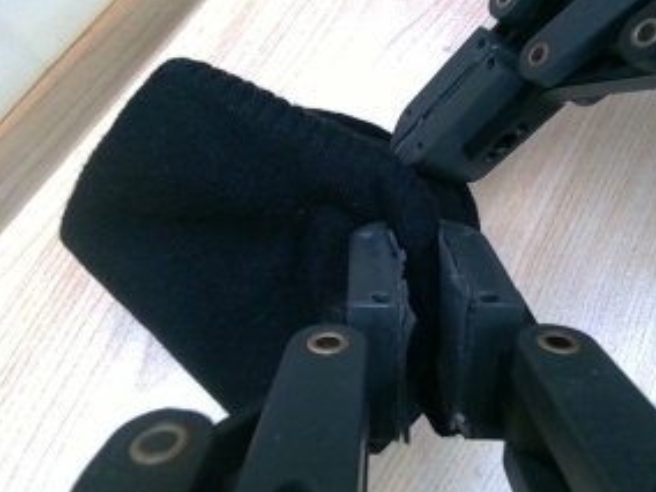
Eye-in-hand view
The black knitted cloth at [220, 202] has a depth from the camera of 0.093 m.
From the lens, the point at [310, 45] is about 0.171 m away.
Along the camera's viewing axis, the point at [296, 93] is 0.167 m out.
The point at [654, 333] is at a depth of 0.143 m.
